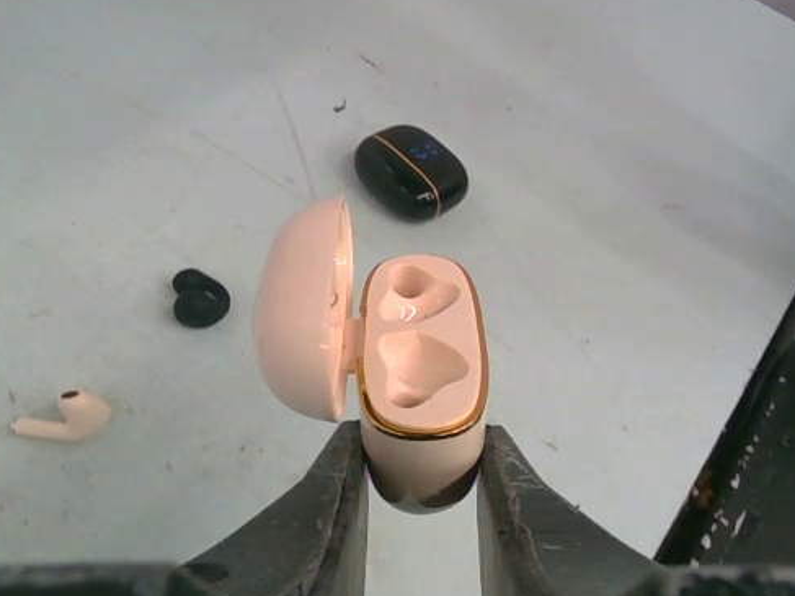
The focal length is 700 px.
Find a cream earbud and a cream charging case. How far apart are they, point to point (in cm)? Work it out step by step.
Cream earbud: at (84, 409), depth ≈ 24.0 cm
Cream charging case: at (410, 343), depth ≈ 12.7 cm
Offset in the image plane ≈ 11.9 cm
Depth offset = 24.0 − 12.7 = 11.3 cm
Distance = √(offset in the image plane² + depth offset²) = √(11.9² + 11.3²) = 16.4 cm
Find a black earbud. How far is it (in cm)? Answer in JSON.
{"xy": [204, 298], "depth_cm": 27.9}
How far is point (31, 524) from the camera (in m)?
0.228
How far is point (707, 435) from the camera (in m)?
0.306
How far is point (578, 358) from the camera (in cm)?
31.5
